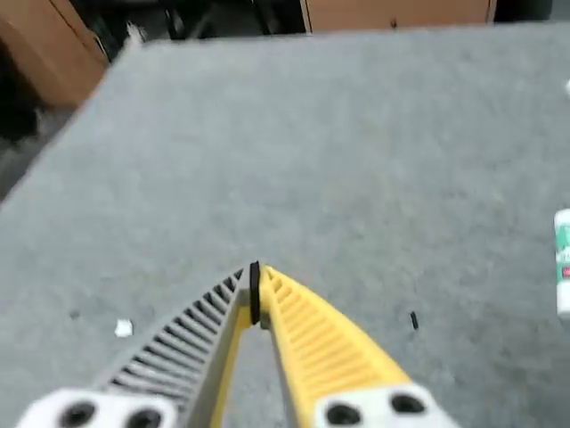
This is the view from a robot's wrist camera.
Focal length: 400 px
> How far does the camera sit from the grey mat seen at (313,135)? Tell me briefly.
About 418 mm from the camera.
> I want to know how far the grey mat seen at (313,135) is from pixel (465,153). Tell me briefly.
Around 144 mm.
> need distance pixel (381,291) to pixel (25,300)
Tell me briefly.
About 319 mm apart.
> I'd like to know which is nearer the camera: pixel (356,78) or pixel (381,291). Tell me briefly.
Pixel (381,291) is the nearer one.
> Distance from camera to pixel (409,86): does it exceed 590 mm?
no
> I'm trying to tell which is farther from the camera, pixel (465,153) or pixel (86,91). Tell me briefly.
The more distant is pixel (86,91).
